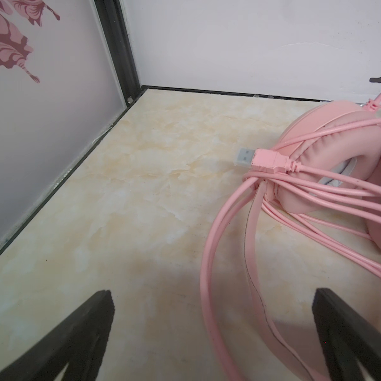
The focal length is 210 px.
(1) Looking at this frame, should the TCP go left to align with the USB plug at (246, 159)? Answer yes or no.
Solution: No.
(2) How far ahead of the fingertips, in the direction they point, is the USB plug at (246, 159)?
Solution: 9.7 cm ahead.
